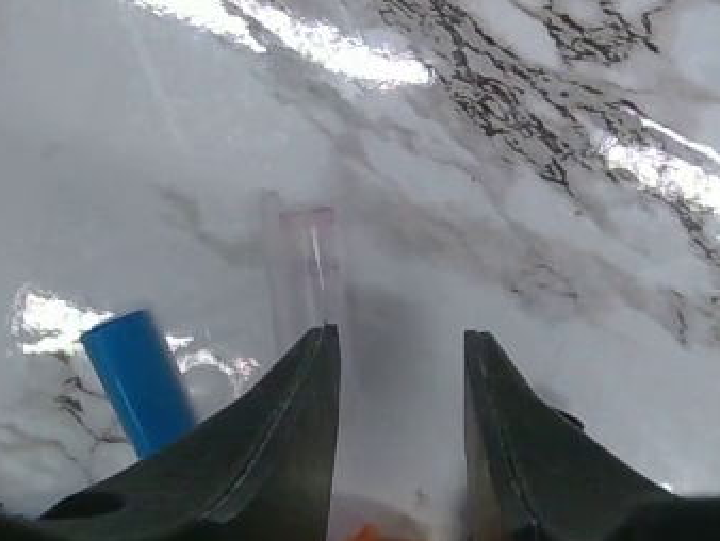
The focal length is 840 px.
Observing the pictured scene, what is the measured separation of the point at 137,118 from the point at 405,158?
52mm

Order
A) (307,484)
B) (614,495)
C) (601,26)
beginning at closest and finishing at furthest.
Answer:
1. (614,495)
2. (307,484)
3. (601,26)

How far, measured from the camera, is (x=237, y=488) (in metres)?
0.083

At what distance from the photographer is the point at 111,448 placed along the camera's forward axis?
0.574 ft

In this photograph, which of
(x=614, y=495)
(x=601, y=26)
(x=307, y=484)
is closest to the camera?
(x=614, y=495)

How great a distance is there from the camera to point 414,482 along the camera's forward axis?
17.5 cm

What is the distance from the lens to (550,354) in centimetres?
17.0

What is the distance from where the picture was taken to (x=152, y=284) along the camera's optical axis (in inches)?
6.69

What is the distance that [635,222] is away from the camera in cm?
16.6

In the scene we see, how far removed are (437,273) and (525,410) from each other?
2.62 inches

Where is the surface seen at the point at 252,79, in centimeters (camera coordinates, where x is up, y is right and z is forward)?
(3.7, -2.1, 16.3)

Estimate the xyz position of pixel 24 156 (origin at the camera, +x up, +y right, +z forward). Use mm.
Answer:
(22, -64, 167)

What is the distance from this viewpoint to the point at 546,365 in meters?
0.171

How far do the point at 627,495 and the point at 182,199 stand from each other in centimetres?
11.4

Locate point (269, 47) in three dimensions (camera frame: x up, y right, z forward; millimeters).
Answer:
(43, -17, 162)

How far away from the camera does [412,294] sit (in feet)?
0.555

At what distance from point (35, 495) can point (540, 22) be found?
139mm

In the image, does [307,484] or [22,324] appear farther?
[22,324]

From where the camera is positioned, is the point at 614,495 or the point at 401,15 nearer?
the point at 614,495

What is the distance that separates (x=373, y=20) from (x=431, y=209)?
0.039 m

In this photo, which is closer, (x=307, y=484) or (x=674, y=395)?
(x=307, y=484)

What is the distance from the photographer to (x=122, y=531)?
68mm

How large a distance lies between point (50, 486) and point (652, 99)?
0.477ft
